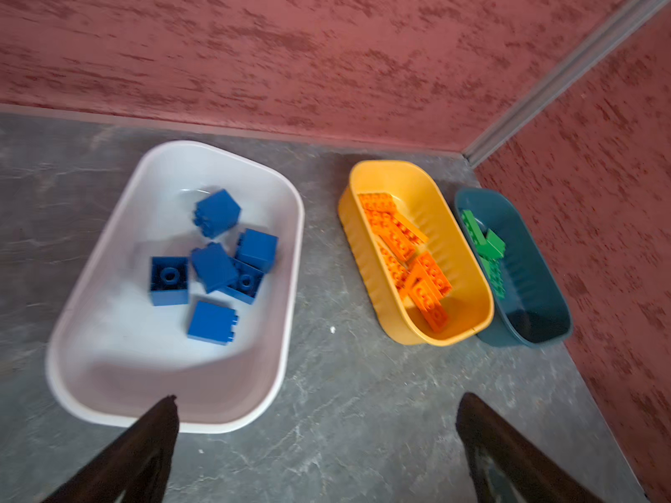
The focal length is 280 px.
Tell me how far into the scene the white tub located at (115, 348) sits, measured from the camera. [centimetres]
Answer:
24 centimetres
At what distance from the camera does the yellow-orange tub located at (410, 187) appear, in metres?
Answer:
0.47 metres
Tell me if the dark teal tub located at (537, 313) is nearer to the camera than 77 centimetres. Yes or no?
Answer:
yes
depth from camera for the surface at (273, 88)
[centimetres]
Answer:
39 centimetres
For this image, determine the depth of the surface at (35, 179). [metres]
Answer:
0.27 metres
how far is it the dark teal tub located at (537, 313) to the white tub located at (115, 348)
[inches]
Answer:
23 inches
